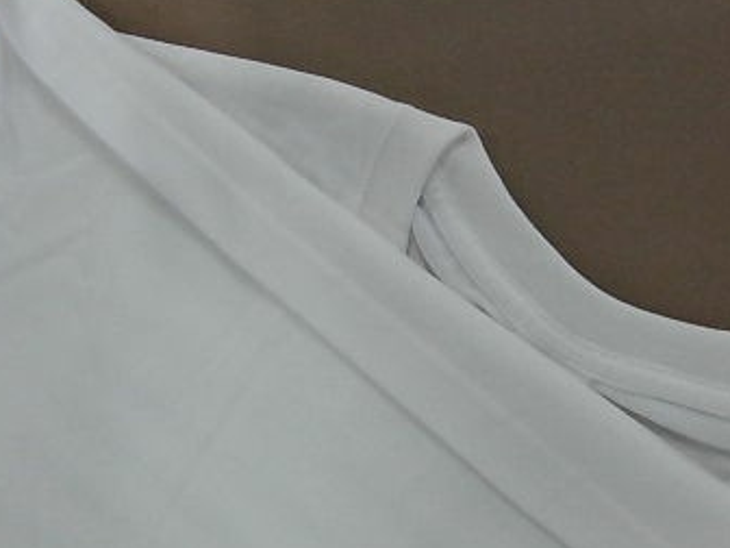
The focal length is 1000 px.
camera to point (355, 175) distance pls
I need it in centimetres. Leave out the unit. 36.1
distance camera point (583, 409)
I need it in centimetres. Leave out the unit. 33.5
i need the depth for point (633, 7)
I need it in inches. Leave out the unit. 13.3
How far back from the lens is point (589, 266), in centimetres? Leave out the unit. 34.4
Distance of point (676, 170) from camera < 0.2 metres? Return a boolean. False
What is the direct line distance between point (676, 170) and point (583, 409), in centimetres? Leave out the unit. 8.6
